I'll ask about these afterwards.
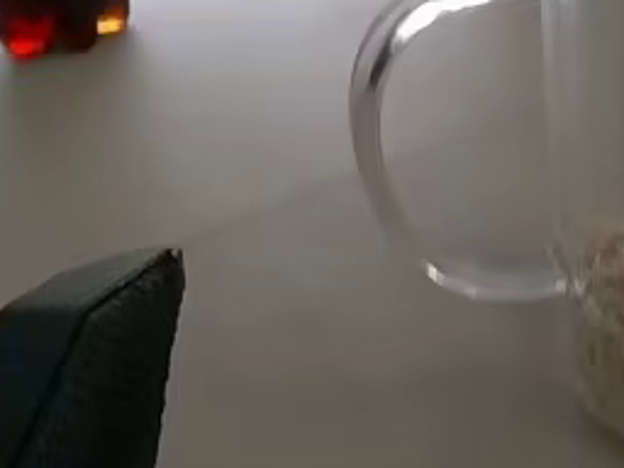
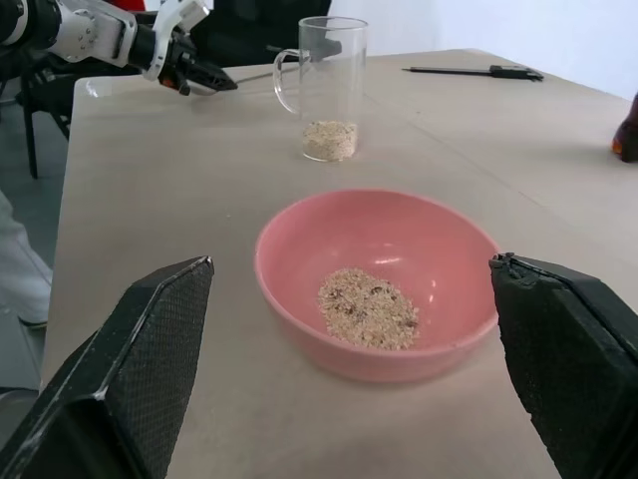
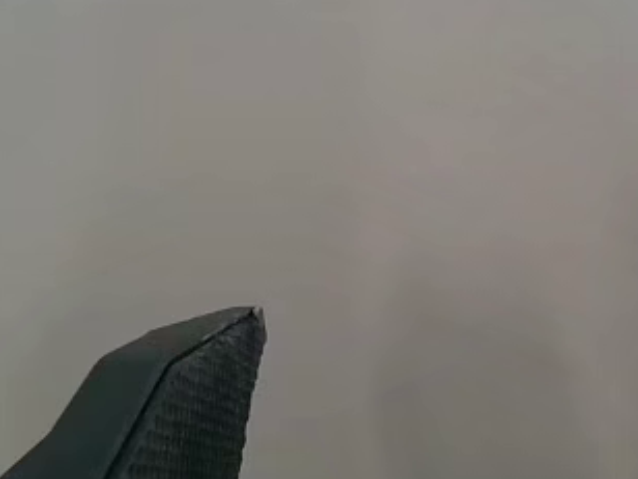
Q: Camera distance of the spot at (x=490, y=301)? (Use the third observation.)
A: From the lens, the spot at (x=490, y=301) is about 12.7cm away.
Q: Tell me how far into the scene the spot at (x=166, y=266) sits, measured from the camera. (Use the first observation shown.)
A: Looking through the camera, the spot at (x=166, y=266) is about 9.9cm away.
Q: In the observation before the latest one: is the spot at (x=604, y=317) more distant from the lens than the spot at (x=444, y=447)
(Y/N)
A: N.
